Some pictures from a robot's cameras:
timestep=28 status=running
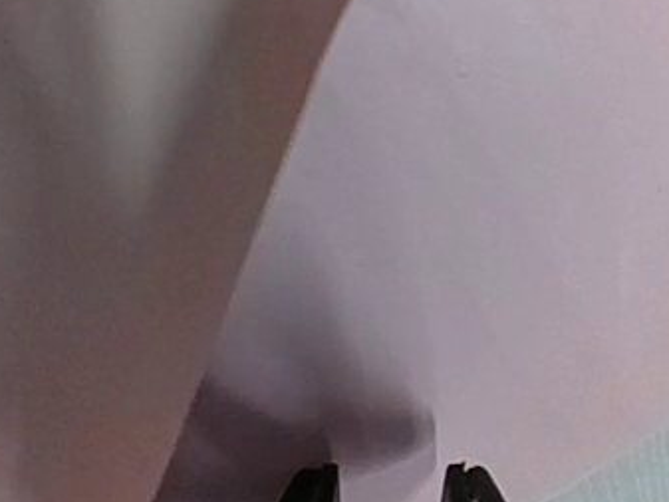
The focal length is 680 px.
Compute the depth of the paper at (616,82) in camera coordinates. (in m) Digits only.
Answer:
0.145
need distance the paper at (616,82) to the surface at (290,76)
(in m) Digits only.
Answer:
0.076
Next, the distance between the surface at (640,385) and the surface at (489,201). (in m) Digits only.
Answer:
0.069
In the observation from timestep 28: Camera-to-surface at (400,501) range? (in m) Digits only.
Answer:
0.153
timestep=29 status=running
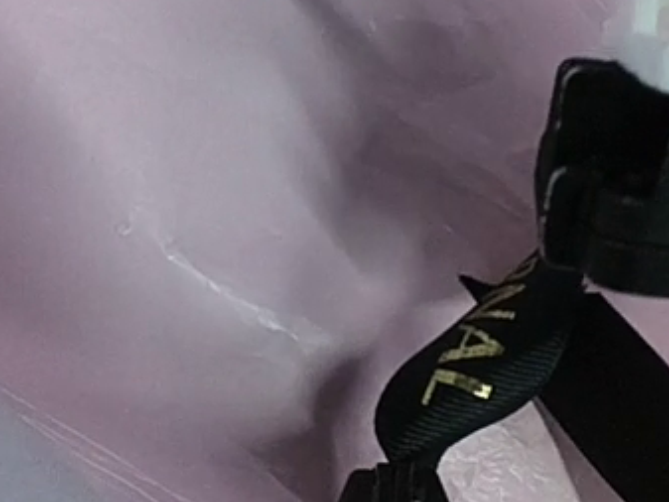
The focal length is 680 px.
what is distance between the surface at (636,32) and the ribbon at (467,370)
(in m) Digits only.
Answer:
0.058
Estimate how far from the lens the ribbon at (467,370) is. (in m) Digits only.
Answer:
0.102
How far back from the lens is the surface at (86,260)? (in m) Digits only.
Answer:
0.136
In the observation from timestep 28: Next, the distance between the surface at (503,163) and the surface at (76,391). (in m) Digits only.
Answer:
0.104
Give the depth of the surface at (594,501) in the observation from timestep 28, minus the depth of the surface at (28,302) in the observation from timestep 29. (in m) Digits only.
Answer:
0.028
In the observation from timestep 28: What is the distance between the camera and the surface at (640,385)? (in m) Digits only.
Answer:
0.163
